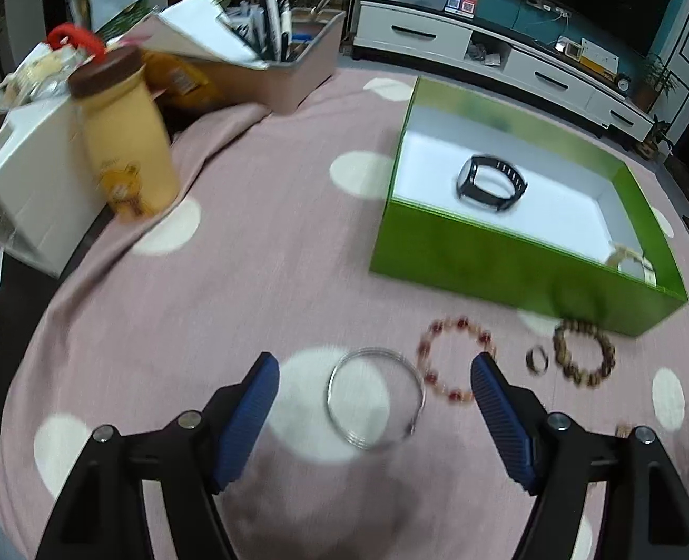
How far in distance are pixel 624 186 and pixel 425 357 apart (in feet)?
1.063

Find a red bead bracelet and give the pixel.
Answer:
(455,359)

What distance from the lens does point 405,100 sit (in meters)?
0.385

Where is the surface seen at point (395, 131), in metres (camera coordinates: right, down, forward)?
(0.055, -0.169, 0.337)

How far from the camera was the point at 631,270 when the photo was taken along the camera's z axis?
193 mm

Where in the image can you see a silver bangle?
[375, 397]

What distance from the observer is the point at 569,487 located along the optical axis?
0.046 meters

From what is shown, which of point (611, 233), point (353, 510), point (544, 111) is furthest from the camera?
point (544, 111)

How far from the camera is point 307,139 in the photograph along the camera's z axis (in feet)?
1.024

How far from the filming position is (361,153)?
12.08 inches

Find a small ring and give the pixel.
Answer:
[537,359]

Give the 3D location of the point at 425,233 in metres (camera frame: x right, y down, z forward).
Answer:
(0.047, -0.027, 0.183)

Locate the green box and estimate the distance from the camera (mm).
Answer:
(479,254), 185 mm

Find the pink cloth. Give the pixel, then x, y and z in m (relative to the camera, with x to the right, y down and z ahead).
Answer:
(247,254), at (-0.071, -0.018, 0.229)

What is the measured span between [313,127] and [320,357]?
0.822 ft

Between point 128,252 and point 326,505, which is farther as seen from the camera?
point 128,252

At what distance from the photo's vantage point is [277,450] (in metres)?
0.161

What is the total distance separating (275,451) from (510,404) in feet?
0.435

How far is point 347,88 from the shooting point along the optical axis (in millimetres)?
390

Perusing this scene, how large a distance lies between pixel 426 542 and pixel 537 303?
182mm

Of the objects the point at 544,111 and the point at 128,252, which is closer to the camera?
the point at 128,252

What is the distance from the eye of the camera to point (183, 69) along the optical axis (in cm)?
23.5

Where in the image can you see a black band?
(491, 181)
